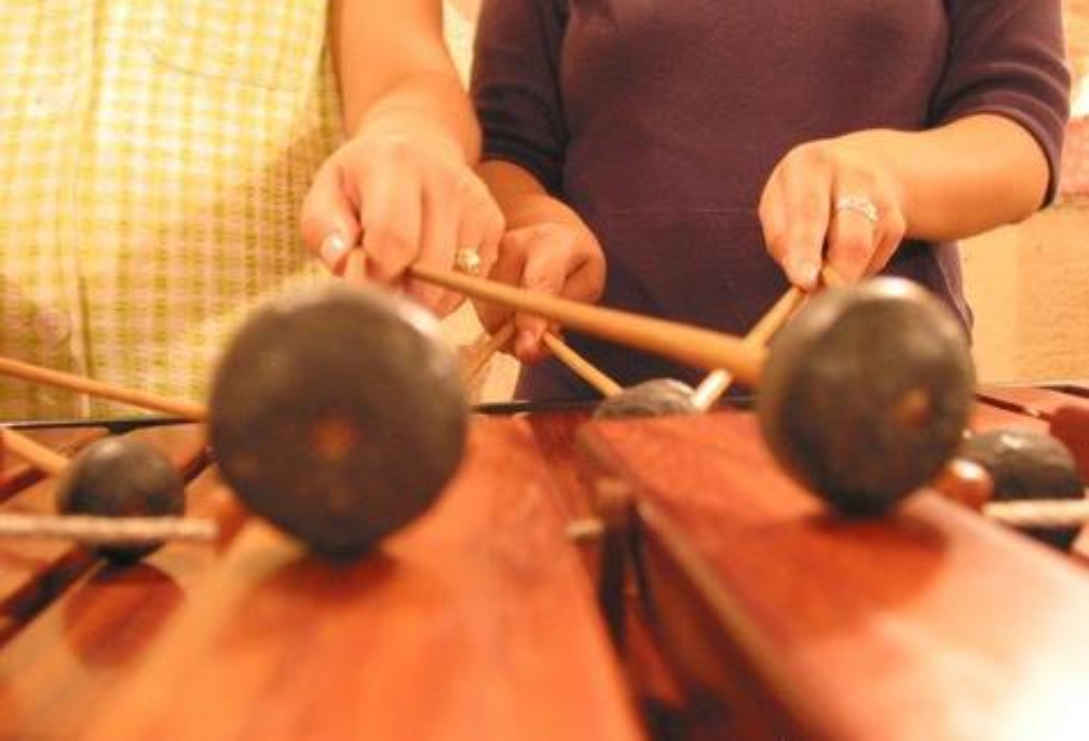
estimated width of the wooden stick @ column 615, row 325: 0.010m.
